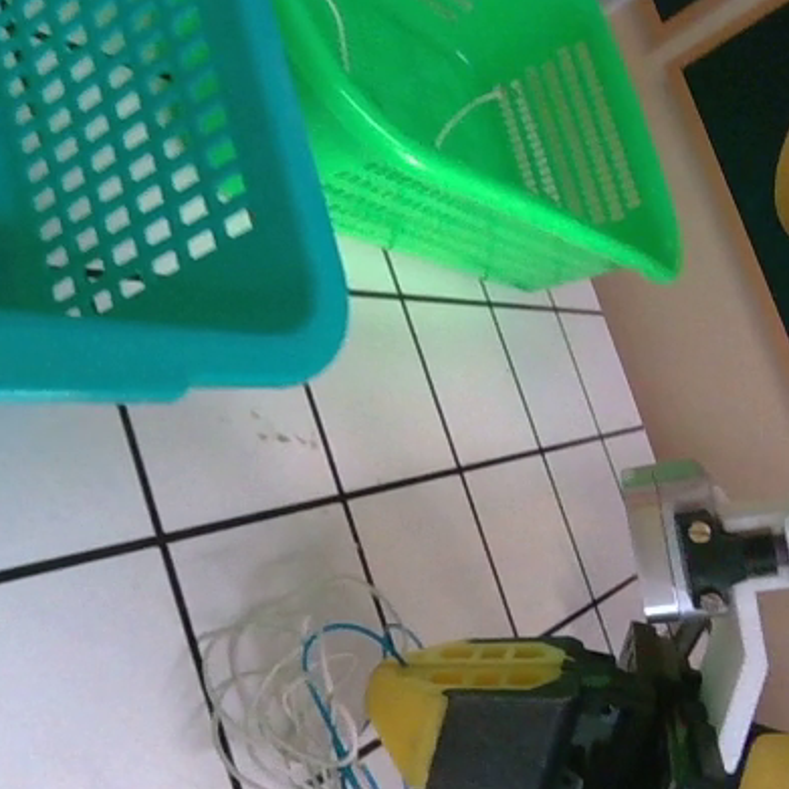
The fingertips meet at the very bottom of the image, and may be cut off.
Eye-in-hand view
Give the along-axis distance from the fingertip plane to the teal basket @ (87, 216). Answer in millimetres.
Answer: 186 mm
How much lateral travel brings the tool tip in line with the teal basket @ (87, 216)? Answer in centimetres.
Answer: 7.8 cm to the left
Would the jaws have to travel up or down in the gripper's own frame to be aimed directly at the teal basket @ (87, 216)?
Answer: up
